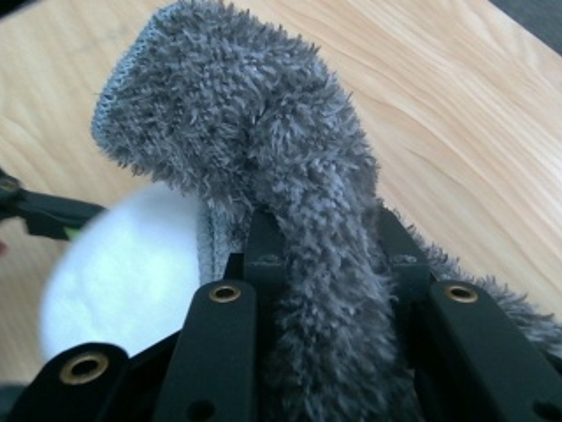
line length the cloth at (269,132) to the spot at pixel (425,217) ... 18cm
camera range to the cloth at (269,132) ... 9cm
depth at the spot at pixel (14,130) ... 28cm
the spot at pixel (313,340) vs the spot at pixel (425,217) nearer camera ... The spot at pixel (313,340)
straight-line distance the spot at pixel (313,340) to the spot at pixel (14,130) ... 30cm
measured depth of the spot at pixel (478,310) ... 7cm
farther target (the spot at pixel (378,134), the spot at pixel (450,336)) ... The spot at pixel (378,134)
